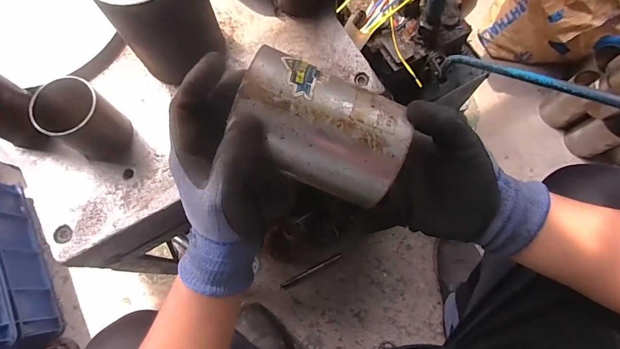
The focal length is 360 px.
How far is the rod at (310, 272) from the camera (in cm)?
86.0
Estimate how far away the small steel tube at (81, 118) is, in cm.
43.0
